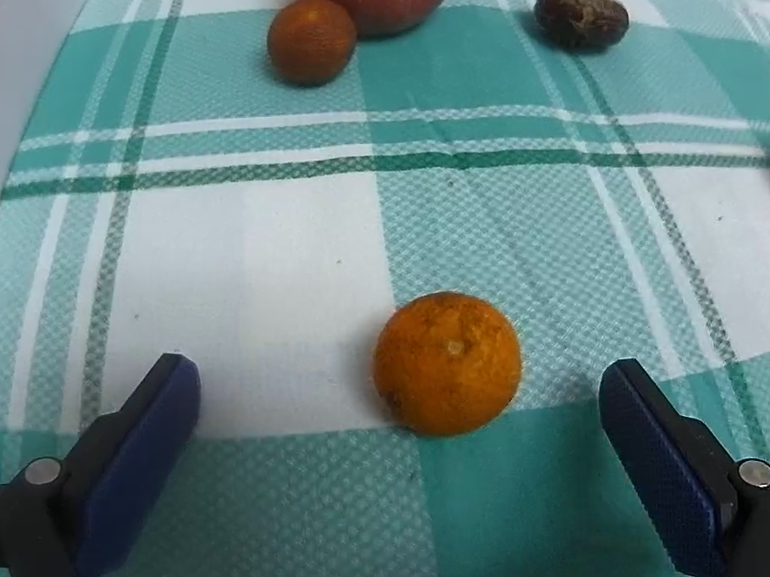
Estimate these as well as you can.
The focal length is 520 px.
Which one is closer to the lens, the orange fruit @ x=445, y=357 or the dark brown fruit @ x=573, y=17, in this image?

orange fruit

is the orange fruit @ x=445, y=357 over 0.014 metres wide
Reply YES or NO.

YES

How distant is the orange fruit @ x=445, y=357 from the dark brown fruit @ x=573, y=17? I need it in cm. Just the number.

15.6

